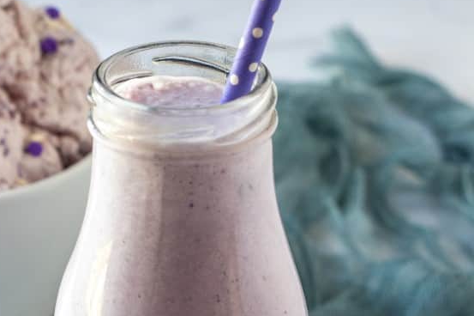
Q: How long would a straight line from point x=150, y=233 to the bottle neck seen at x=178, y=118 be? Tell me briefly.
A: Between point x=150, y=233 and the bottle neck seen at x=178, y=118, the distance is 0.030 meters.
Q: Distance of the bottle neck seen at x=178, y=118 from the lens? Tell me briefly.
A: In this image, the depth of the bottle neck seen at x=178, y=118 is roughly 0.509 meters.
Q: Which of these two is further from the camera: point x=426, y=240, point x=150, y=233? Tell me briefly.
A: Checking point x=426, y=240 against point x=150, y=233, the farther from the camera turns out to be point x=426, y=240.
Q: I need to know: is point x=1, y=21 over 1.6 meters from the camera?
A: no
